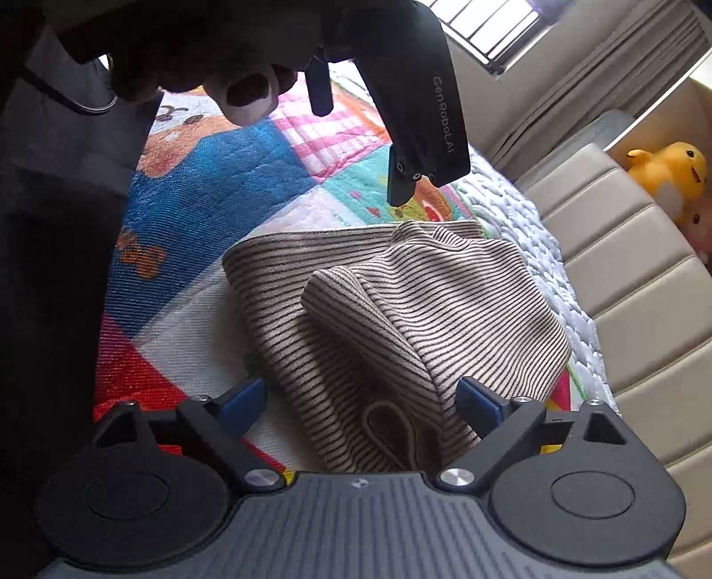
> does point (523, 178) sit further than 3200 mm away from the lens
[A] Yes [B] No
[B]
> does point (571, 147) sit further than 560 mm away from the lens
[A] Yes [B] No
[A]
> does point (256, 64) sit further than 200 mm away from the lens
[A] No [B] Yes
[A]
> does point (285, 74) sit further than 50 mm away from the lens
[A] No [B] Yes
[B]
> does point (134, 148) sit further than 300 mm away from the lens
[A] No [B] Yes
[A]
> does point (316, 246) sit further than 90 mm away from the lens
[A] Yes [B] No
[A]
